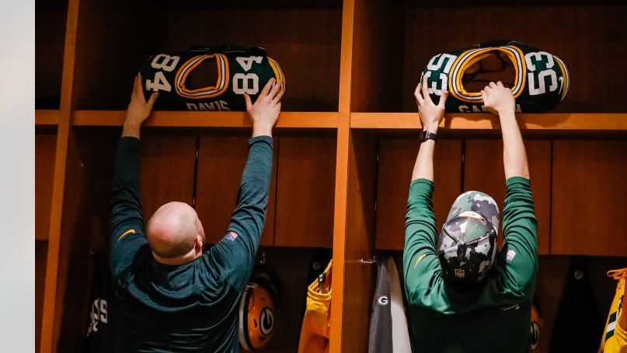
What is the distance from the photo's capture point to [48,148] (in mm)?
3026

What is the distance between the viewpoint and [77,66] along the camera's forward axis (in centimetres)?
281

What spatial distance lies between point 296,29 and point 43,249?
1405mm

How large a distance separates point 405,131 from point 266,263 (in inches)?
32.5

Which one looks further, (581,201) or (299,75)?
(299,75)

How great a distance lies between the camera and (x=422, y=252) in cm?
246

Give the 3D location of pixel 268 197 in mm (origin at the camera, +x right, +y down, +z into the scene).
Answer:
(-159, 73, 2704)

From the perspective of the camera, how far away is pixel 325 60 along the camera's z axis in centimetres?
324

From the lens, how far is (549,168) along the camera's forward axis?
2.76m

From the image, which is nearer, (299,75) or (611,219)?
(611,219)

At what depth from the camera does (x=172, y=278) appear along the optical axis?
2392 millimetres

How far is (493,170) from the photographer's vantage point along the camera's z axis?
282cm

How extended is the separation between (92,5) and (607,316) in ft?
7.47

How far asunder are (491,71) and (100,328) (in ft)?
5.71

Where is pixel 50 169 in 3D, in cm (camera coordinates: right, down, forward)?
(-102, -3, 301)

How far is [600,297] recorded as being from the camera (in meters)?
2.85

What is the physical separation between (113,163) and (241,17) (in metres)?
0.83

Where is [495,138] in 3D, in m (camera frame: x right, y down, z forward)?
(0.69, -0.15, 2.83)

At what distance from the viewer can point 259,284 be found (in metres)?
2.93

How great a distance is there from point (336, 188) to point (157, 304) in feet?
2.29
